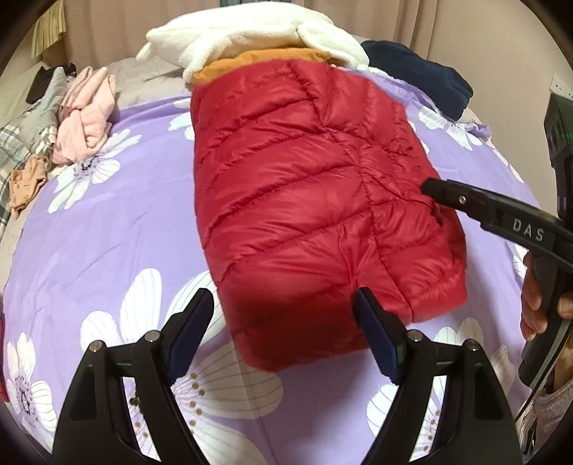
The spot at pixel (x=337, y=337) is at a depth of 10 centimeters.
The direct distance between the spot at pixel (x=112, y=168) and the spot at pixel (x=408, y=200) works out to 44 centimeters.
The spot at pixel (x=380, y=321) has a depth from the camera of 8 centimeters.
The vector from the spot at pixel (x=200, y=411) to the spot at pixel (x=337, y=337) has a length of 14 centimeters.
